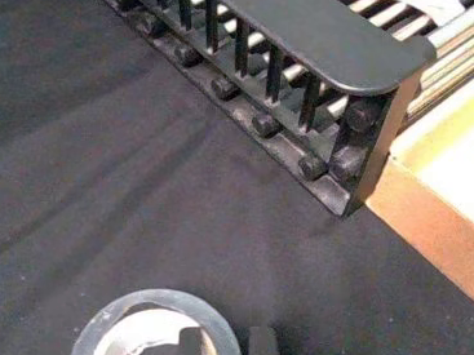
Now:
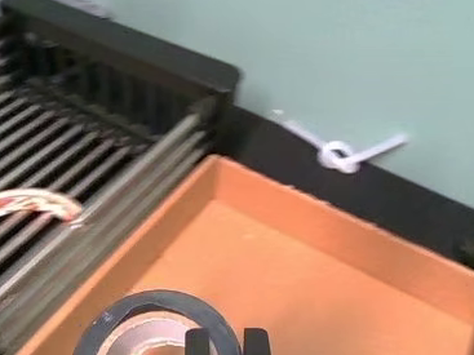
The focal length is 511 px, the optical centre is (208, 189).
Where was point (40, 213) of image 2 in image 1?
[393, 2]
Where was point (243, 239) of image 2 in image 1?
out of view
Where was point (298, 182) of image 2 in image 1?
out of view
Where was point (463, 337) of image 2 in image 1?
out of view
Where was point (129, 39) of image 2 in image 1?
out of view
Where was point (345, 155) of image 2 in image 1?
out of view
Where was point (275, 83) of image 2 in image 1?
out of view
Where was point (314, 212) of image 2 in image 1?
out of view
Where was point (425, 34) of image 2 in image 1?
out of view
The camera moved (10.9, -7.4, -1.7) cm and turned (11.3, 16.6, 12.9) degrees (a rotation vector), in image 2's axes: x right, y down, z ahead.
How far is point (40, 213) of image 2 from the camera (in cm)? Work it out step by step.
In image 1: (393, 2)
Lens distortion: small
Corrected for the turn = (393, 2) rotated by (-11.3, -16.6, -12.9) degrees = (203, 99)
Disparity in x = 203 - 40 = 163 px
Pixels from centre = 203 - 208 = -5 px
Depth = (focal length · move right - pixels from centre · move ahead) / disparity = (511 · 10.9 - (-5) · (-1.7)) / 163 = (5569.9 - 8.5) / 163 = 5561.4 / 163 = 34.1 cm
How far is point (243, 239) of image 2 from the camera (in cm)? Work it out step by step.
In image 1: out of view, so can't triangulate
Depth ≈ 34.5 cm
